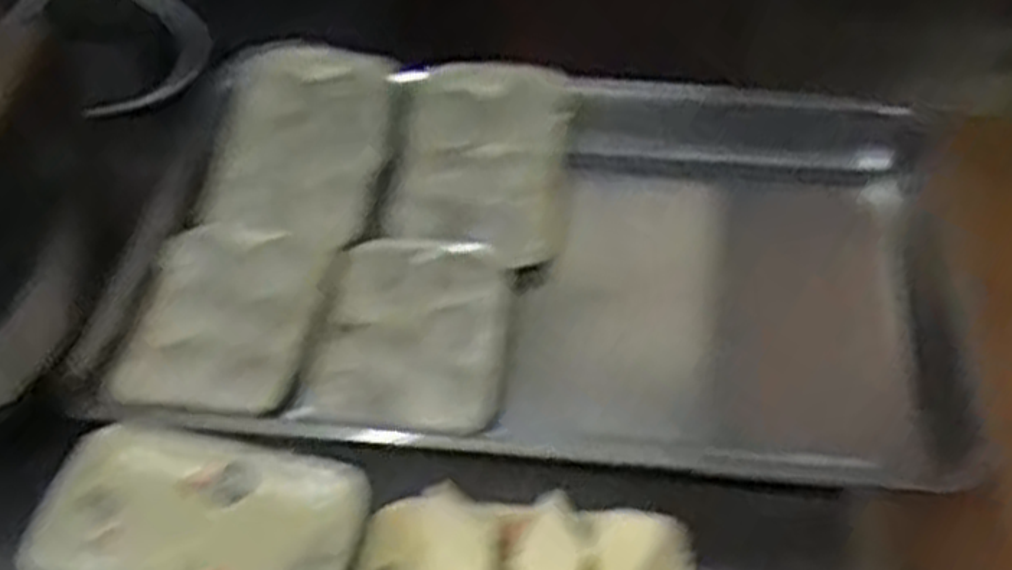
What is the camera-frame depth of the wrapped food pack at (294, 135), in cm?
92.1
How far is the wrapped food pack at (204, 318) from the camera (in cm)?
81.9
